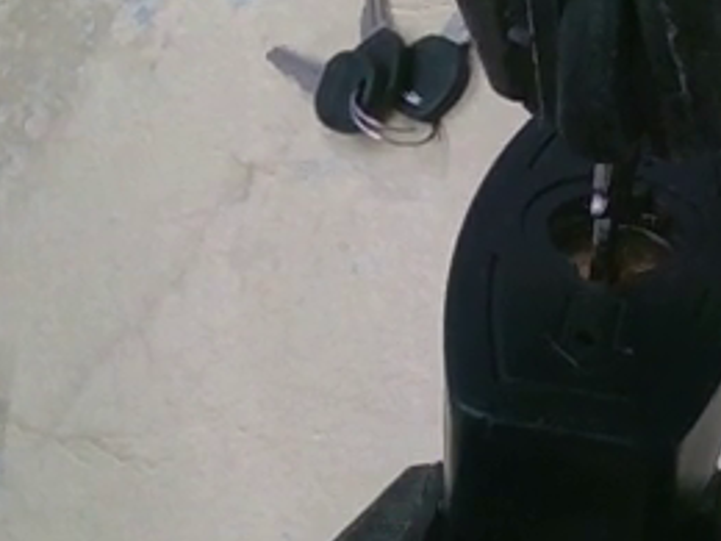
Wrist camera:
1. am i right that point (575, 87) is further from camera than point (54, 34)
(A) No
(B) Yes
(A)
2. Depth estimate for point (481, 198), please.
(A) 0.231 m
(B) 0.456 m
(C) 0.117 m
(C)
3. Order point (472, 81) and point (542, 51) by distance to the camera: which is closest?
(A) point (472, 81)
(B) point (542, 51)
(B)
4. Estimate how far from the lens point (151, 425) is.
(A) 0.542 m
(B) 0.350 m
(C) 0.226 m
(D) 0.838 m
(B)
5. Depth of point (384, 220) from the viewer?
(A) 0.161 m
(B) 0.328 m
(B)
6. Between point (384, 220) and point (151, 425), how far is it?
(A) 0.055 m
(B) 0.087 m
(B)
